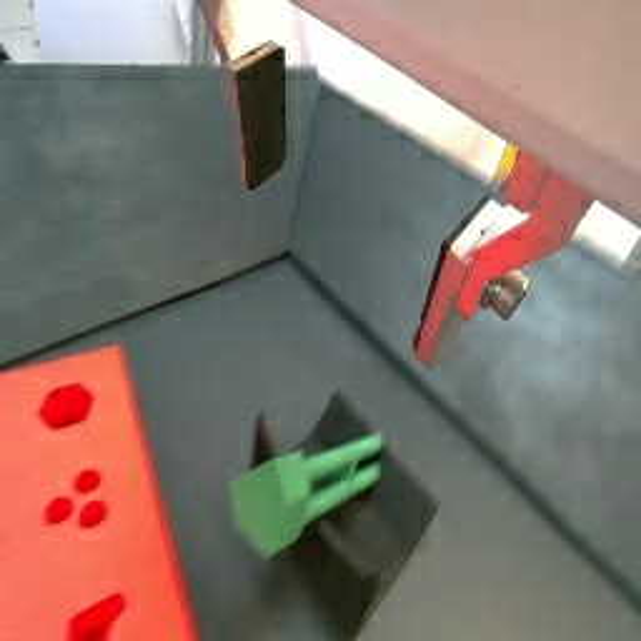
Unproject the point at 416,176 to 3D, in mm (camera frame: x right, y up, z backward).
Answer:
(139, 147, -523)

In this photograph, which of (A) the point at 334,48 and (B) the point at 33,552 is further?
(A) the point at 334,48

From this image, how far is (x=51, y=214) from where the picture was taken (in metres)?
0.384

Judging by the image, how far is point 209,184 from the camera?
1.623 ft

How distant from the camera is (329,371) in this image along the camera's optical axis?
450 millimetres

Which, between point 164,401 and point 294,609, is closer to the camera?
point 294,609

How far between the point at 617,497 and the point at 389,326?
25.7 centimetres

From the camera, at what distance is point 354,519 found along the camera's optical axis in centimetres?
33.3

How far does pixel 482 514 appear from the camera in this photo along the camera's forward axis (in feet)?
1.222

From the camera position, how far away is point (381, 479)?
1.130 feet

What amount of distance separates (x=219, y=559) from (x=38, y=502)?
0.410 feet

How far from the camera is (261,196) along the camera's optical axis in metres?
0.545

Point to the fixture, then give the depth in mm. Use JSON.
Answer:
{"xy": [371, 539], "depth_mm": 325}

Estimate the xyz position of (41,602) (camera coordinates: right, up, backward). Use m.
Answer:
(-0.149, -0.115, -0.213)

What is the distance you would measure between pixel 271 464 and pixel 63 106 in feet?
1.209

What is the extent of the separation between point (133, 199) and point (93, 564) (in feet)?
0.995

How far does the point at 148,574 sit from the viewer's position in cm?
23.3

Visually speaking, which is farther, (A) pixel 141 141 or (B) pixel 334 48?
(B) pixel 334 48
